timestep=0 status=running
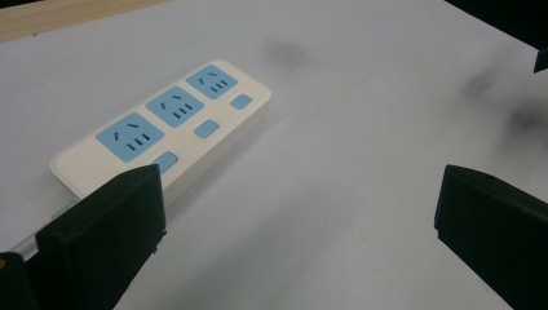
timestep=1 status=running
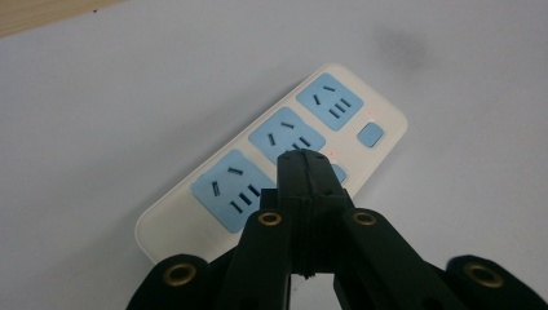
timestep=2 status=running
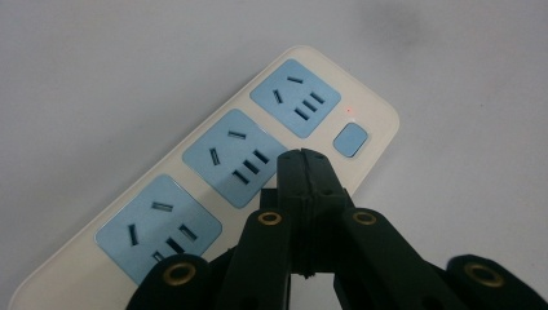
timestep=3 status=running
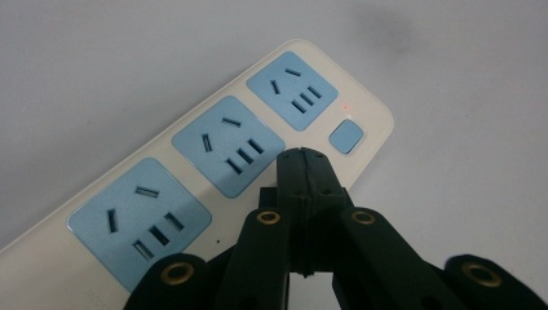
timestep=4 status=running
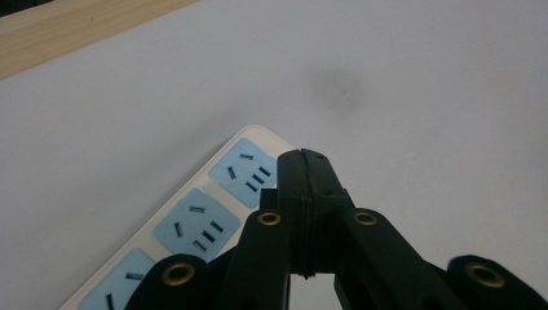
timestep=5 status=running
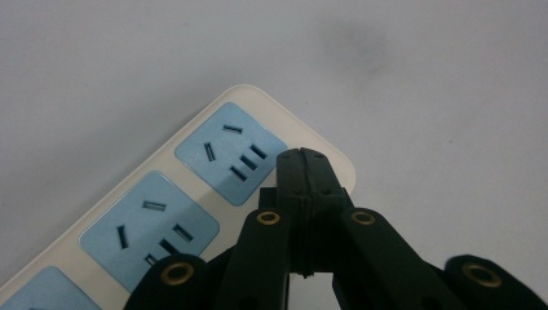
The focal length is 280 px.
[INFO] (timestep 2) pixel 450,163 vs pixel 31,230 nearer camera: pixel 31,230
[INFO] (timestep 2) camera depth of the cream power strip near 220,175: 4.5 in
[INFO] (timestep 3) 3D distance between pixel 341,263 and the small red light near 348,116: 3.1 in
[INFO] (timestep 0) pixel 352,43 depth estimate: 14.8 in
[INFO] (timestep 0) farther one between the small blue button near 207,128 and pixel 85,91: pixel 85,91
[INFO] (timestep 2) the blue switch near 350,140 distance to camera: 5.2 in
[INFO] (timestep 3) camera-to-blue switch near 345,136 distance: 5.1 in
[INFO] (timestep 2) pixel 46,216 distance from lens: 5.0 in
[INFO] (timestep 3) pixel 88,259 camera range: 3.4 in
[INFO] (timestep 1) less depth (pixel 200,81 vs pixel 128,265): pixel 128,265
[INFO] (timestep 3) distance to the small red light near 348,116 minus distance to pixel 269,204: 1.5 in
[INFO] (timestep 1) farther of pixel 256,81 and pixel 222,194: pixel 256,81
